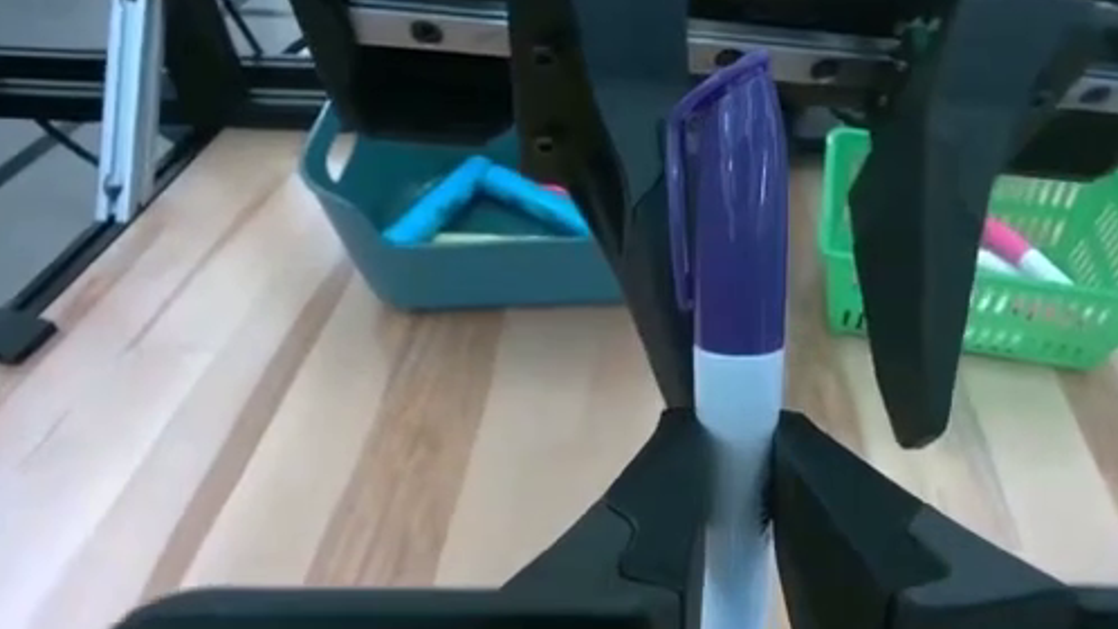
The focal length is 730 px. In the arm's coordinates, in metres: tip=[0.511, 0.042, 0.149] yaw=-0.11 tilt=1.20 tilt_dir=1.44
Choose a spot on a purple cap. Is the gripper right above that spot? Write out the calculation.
Purple cap: pixel (728, 196)
Where the gripper would land: (737, 434)
Error right in the picture ≈ -0.005 m
Error up in the picture ≈ 0.008 m
Picture right, in the arm's axes = (cos(yaw), sin(yaw)) = (cos(-0.11), sin(-0.11)) = (0.994, -0.110)
Picture up, in the arm's axes = (-sin(yaw), cos(yaw)) = (0.110, 0.994)
Move = error right * picture right + error up * picture up = -0.005 * (0.994, -0.110) + 0.008 * (0.110, 0.994) = (-0.004, 0.009) m
Target = tip + move = (0.511, 0.042) + (-0.004, 0.009) = (0.507, 0.051) m
Distance to move = sqrt((-0.004)^2 + 0.009^2) = 0.010 m
Lined up (within 0.02 m)? 0.010 < 0.02, so yes
